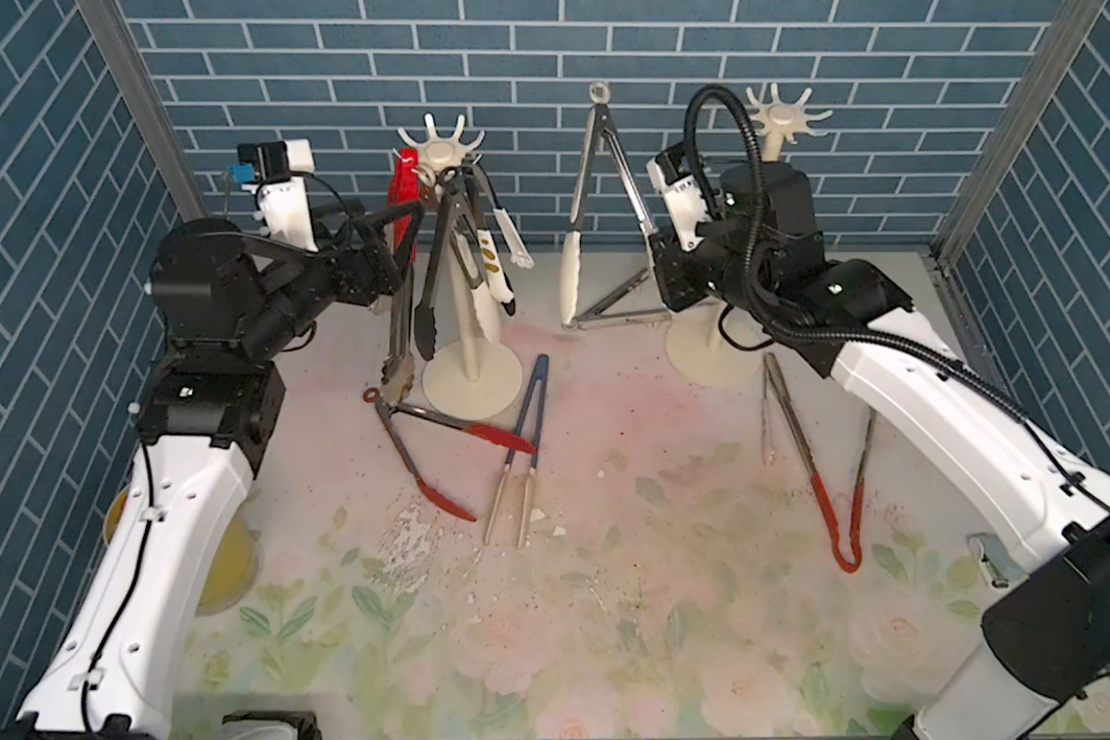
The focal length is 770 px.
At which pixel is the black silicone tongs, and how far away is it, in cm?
(461, 193), 75.8 cm
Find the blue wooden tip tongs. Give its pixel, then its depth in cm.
(541, 361), 108.4 cm
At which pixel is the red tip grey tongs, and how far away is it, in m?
(502, 437), 1.004 m
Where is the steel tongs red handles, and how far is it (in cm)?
(851, 562), 90.5 cm
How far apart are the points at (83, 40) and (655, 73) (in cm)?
71.7
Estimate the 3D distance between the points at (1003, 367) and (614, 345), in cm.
57.9
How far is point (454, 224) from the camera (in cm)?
78.2
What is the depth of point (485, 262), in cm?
82.1
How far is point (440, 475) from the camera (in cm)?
98.4
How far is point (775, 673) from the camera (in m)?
0.83
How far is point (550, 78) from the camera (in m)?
1.03
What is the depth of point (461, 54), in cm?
100.9
